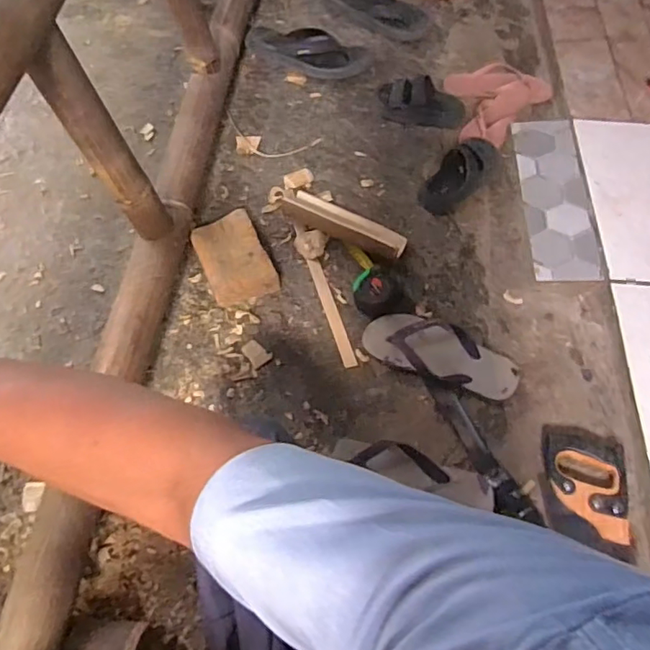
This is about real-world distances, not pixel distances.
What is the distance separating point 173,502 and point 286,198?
79.0 cm

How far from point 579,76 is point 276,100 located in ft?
2.117

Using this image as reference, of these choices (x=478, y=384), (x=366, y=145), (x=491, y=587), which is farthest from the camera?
(x=366, y=145)

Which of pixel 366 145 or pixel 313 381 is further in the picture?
pixel 366 145

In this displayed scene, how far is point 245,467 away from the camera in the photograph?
0.289 metres

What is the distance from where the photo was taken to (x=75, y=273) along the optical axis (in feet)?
3.163

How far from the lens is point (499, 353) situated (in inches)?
36.04

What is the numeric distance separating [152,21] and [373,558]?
141.2cm

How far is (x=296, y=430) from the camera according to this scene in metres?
0.855

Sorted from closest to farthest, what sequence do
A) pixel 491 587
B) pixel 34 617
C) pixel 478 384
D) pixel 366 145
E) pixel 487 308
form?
pixel 491 587, pixel 34 617, pixel 478 384, pixel 487 308, pixel 366 145

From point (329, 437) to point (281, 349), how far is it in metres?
0.169

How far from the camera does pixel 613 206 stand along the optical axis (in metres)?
1.004

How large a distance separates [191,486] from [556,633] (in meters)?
0.200

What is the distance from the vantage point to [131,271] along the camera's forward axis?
852 millimetres

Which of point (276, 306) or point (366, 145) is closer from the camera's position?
point (276, 306)

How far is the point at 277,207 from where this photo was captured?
1.029m

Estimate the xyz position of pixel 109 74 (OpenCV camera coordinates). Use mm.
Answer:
(-466, -543, 1172)

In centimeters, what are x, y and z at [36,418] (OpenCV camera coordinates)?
(-16.8, 5.5, 31.6)

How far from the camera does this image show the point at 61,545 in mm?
671

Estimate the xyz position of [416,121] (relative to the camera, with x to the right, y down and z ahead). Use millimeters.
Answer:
(191, -425, 1130)

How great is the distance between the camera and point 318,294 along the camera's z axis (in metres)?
0.963

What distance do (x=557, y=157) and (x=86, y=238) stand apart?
917mm

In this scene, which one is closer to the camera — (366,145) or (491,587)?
(491,587)
